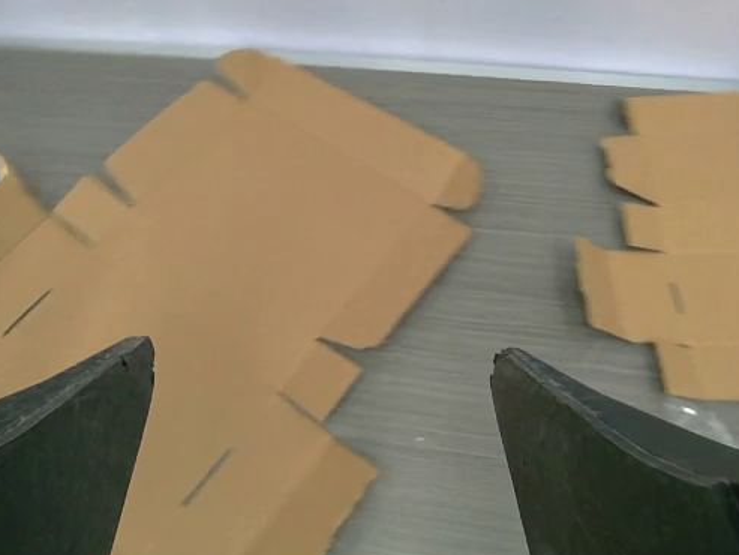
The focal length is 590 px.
In terms of depth, which comes first from the camera: pixel (87, 83) or pixel (95, 281)?
1) pixel (95, 281)
2) pixel (87, 83)
-> 1
I want to know how far pixel (107, 243) is from the camera.
1) 28 cm
2) 58 cm
3) 117 cm
-> 2
Please tell me the depth of the blank near (222, 273) as seen from the camera.
1) 56 cm
2) 116 cm
-> 1
How far is pixel (645, 362) from where the picture was taken?
1) 50 cm
2) 184 cm
3) 96 cm
-> 1
